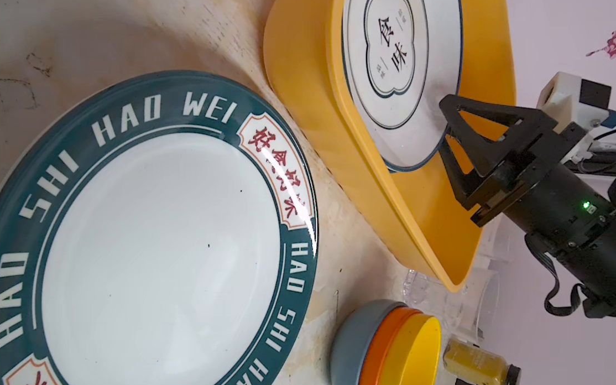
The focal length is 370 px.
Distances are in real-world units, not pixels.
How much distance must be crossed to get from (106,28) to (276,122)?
97 mm

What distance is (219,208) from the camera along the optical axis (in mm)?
215

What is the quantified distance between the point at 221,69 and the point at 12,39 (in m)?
0.105

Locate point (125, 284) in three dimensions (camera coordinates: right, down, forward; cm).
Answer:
(-9.1, 4.3, 17.3)

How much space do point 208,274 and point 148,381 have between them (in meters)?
0.062

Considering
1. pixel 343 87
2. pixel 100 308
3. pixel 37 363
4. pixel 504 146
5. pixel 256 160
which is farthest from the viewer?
pixel 504 146

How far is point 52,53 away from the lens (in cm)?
15.1

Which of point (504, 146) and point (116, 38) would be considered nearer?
point (116, 38)

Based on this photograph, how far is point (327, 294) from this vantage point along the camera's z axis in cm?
34.4

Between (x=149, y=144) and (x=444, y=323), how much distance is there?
0.586 metres

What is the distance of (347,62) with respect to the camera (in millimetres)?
290

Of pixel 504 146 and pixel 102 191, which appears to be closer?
pixel 102 191

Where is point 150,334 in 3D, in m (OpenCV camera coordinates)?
(-0.084, 0.071, 0.187)

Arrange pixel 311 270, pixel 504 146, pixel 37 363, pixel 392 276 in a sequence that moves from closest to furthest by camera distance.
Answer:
pixel 37 363, pixel 311 270, pixel 504 146, pixel 392 276

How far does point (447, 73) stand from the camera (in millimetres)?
391

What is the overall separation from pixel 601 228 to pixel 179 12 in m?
0.337

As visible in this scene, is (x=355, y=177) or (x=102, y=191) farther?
(x=355, y=177)

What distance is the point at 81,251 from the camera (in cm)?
15.5

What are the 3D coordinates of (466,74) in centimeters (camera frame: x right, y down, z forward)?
(18.3, -12.7, 46.5)

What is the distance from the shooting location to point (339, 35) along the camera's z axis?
190mm

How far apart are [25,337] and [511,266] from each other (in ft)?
2.983

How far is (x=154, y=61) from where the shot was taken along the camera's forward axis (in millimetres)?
188

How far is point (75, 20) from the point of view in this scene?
0.517ft
